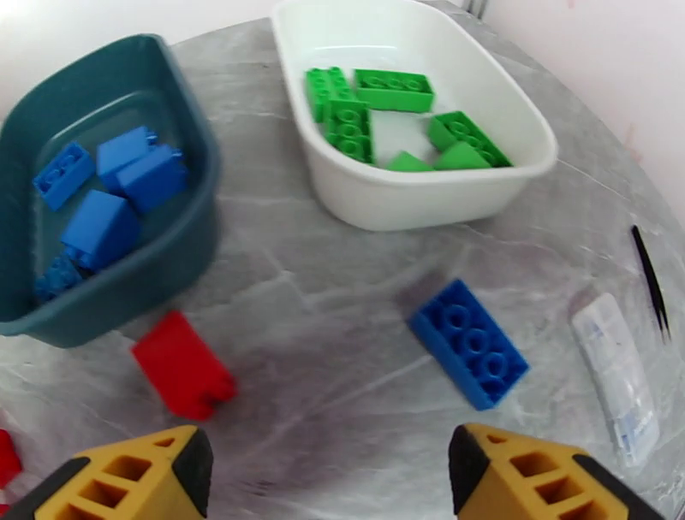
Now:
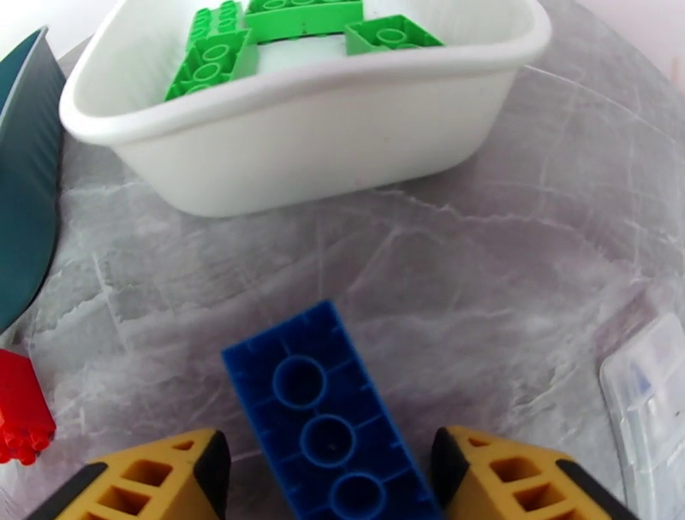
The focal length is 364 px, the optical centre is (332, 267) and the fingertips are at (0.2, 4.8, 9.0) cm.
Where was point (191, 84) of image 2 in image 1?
[340, 137]
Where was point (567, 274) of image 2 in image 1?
[550, 273]
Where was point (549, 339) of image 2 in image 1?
[543, 304]
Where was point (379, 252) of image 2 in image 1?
[461, 257]
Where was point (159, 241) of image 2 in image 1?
[326, 242]
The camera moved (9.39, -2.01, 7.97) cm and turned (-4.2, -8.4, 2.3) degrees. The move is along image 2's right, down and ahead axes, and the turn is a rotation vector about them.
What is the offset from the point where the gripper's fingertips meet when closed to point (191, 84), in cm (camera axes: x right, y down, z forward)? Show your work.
Match in image 1: (340, 137)
Lens distortion: too large to triangulate
Depth by eye ≈ 13.3 cm
Right of the camera ≈ -6.2 cm
Down from the camera ≈ -8.0 cm
Offset = (right, down, depth) - fingertips = (-6.2, -8.0, 13.3) - (0.2, 4.8, 9.0) = (-6.4, -12.8, 4.3) cm
Would the fingertips close on that exact spot? no
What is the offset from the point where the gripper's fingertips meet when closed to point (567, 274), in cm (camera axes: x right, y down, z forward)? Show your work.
Match in image 1: (550, 273)
Lens distortion: too large to triangulate
Depth by eye ≈ 10.9 cm
Right of the camera ≈ 8.5 cm
Down from the camera ≈ 0.3 cm
Offset = (right, down, depth) - fingertips = (8.5, 0.3, 10.9) - (0.2, 4.8, 9.0) = (8.3, -4.5, 1.9) cm
Would the fingertips close on that exact spot? no
